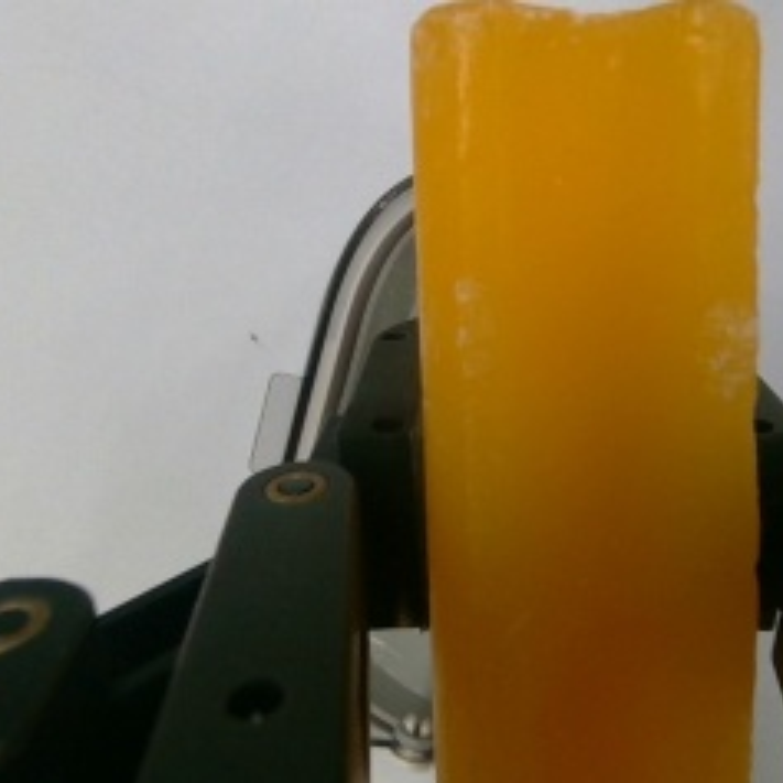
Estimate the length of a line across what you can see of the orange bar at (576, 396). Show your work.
True span ≈ 3.3 cm
Endpoints: (424, 396), (751, 396)
Span in pixels = 751 − 424 = 327 px
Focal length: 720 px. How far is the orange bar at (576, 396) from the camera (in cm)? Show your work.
Distance = focal length × true span ÷ span in pixels = 720 × 3.3 ÷ 327 = 7.3 cm
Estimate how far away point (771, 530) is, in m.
0.082
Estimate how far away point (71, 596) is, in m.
0.063
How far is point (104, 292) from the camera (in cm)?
20.4
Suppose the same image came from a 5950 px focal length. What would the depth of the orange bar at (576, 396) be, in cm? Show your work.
Distance = focal length × true span ÷ span in pixels = 5950 × 3.3 ÷ 327 = 60.0 cm
